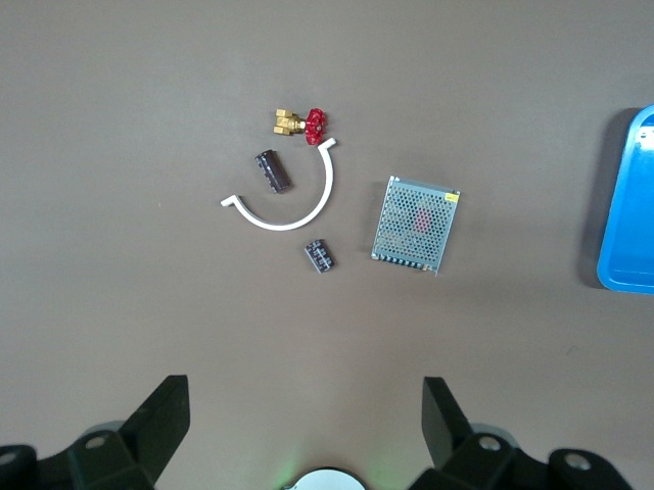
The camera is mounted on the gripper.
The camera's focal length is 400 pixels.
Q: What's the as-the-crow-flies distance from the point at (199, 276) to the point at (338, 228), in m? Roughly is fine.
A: roughly 0.25 m
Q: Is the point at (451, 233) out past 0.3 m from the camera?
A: yes
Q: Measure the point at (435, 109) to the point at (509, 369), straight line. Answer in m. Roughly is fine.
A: About 0.43 m apart.
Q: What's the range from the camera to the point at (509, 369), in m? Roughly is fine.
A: Somewhere near 0.65 m.
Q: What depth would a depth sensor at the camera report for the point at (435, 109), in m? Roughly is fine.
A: About 0.58 m.
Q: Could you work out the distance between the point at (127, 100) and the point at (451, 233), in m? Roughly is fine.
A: Roughly 0.54 m in a straight line.
